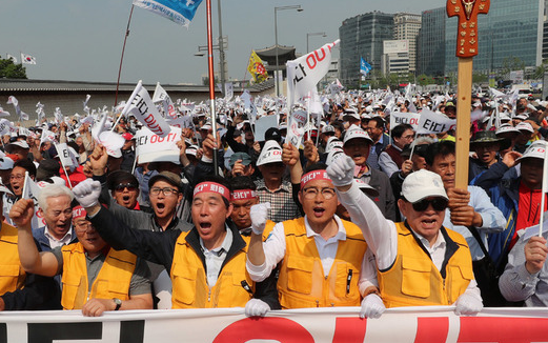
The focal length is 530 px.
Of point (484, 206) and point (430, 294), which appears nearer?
point (430, 294)

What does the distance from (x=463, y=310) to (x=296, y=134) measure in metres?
3.45

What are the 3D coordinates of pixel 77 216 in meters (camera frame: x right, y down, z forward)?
(-1.28, 0.29, 3.31)

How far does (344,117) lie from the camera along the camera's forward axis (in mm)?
15132

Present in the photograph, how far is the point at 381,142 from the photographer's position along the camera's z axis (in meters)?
10.5

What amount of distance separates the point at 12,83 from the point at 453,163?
32.4m

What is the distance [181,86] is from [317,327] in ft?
177

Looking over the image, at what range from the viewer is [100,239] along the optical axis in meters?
3.29

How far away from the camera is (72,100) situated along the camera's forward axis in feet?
116

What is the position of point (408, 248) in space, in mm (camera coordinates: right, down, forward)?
(773, 454, 3159)

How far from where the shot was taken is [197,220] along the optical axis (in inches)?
125

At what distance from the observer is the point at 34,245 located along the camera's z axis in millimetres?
3092

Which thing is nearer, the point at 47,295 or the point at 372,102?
the point at 47,295

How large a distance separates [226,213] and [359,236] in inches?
33.1

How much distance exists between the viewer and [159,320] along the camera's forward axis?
2974mm

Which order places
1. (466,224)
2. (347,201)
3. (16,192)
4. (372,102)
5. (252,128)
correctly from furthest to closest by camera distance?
(372,102), (252,128), (16,192), (466,224), (347,201)

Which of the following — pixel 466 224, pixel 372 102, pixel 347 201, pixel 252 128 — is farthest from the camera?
pixel 372 102

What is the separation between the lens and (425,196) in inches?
120

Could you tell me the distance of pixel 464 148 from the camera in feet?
11.2

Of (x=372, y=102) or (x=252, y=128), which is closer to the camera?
(x=252, y=128)

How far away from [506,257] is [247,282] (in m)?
2.34

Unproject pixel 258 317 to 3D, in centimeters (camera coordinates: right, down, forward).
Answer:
(-9, 83, 298)

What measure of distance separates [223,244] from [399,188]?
3.26 metres
